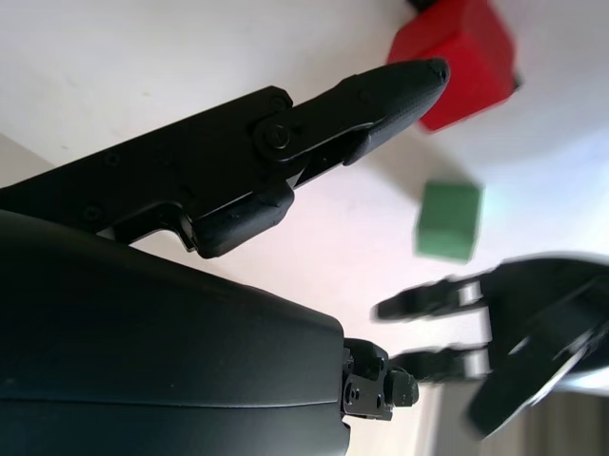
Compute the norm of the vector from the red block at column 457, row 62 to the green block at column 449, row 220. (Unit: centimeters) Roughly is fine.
Measured in 3D, the distance from the red block at column 457, row 62 to the green block at column 449, row 220 is 15 centimeters.

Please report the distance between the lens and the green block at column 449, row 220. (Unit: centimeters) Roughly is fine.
Measured from the camera, the green block at column 449, row 220 is 29 centimeters away.

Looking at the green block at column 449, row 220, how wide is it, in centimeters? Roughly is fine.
The width across the green block at column 449, row 220 works out to 5 centimeters.

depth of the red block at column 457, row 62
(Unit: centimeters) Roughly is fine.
The depth of the red block at column 457, row 62 is 17 centimeters.

